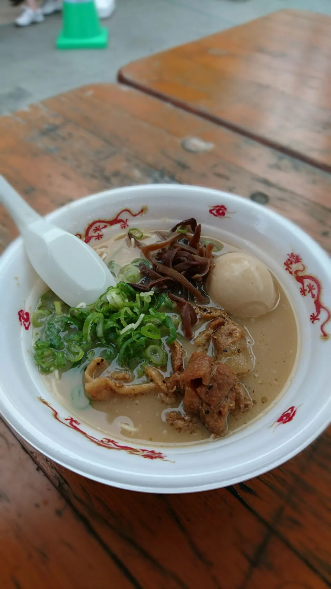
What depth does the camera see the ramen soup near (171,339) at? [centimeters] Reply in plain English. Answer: Approximately 28.5 cm.
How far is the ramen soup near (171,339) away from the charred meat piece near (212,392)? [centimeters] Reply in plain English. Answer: Around 5.0 cm.
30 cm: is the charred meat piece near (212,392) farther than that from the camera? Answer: No.
